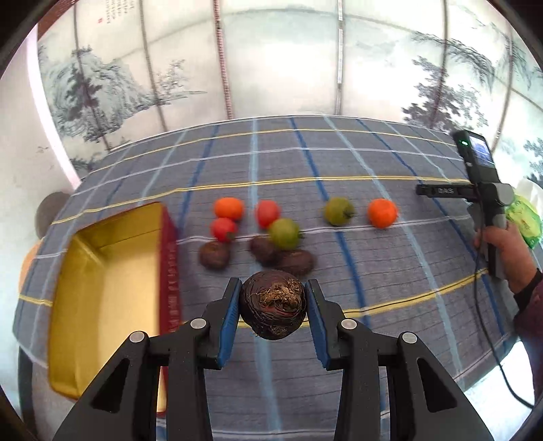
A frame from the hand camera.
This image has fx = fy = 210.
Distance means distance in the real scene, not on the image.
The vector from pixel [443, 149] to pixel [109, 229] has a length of 80.9 centimeters.
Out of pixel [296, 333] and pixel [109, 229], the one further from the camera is pixel [109, 229].
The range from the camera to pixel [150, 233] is 26.2 centimeters.
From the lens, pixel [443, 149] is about 43.5 centimeters away.
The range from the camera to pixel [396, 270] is 20.5 centimeters.
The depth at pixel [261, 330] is 10.1 centimeters.
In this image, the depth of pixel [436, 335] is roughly 14.7 centimeters.
